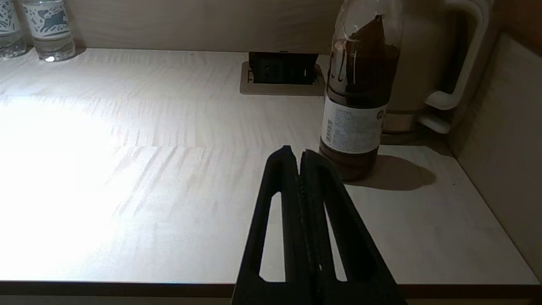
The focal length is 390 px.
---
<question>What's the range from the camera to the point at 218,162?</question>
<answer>It's roughly 45.2 centimetres from the lens.</answer>
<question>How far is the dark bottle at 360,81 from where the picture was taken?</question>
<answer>It's roughly 36.5 centimetres from the lens.</answer>
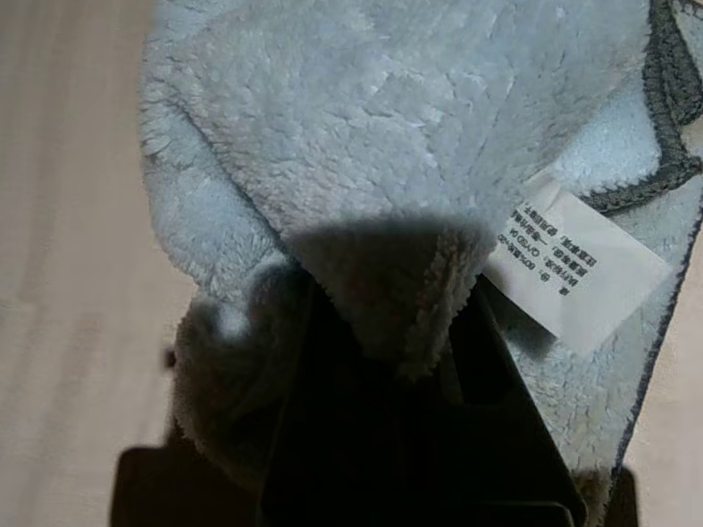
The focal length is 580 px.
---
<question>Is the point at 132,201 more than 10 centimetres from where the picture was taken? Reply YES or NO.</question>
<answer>YES</answer>
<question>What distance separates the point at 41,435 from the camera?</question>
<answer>Its depth is about 12.8 centimetres.</answer>
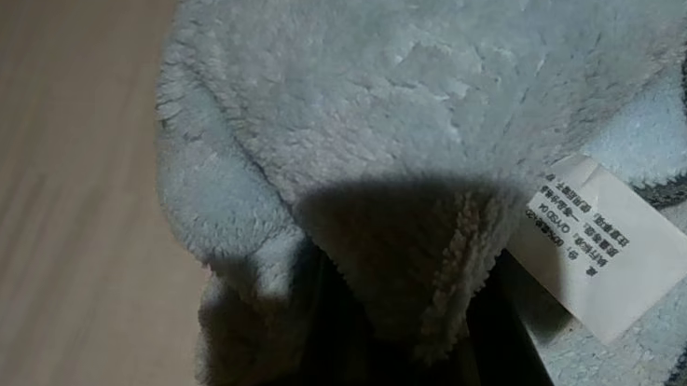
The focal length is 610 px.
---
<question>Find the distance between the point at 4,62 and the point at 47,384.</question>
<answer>9.1 centimetres</answer>
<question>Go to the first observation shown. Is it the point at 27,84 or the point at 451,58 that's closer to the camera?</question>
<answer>That's the point at 451,58.</answer>
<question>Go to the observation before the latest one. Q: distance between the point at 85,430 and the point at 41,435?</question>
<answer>It's about 1.0 centimetres.</answer>
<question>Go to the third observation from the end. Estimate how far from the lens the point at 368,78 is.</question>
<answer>36.3 centimetres.</answer>
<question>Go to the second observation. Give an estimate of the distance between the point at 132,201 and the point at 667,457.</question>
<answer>roughly 13.4 centimetres</answer>
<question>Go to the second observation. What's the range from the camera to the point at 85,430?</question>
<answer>12.8 centimetres or so.</answer>
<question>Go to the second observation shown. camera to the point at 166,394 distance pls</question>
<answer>Approximately 13.1 centimetres.</answer>
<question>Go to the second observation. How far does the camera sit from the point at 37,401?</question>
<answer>The camera is 13.0 centimetres from the point at 37,401.</answer>
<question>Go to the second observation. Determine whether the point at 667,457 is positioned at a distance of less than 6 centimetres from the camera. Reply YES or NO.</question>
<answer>NO</answer>
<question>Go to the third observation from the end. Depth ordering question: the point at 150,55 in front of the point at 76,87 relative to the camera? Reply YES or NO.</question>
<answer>NO</answer>
